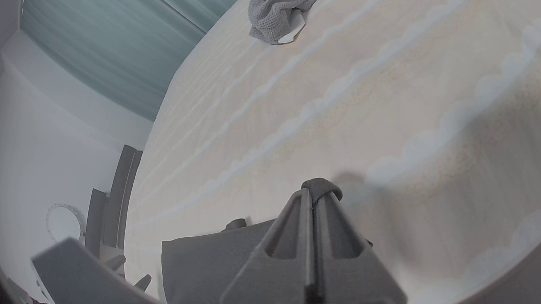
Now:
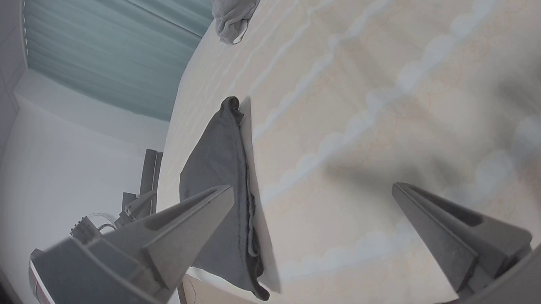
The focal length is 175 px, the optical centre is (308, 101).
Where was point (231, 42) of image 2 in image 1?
[273, 40]
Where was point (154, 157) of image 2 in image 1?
[132, 155]
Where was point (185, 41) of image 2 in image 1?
[186, 34]
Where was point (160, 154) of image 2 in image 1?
[138, 152]
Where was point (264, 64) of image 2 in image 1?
[422, 113]
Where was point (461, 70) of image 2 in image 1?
out of view
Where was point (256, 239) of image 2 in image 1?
out of view
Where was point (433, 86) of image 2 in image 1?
out of view
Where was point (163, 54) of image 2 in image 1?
[159, 44]
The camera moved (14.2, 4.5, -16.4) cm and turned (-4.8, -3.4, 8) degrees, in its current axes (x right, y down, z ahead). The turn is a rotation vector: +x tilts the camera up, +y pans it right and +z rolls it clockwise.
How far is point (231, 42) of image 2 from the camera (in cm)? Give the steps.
In image 1: (273, 40)
Lens distortion: too large to triangulate
Depth ≈ 39.9 cm
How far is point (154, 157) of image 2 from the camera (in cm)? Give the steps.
In image 1: (132, 155)
Lens distortion: too large to triangulate
Depth ≈ 185.5 cm
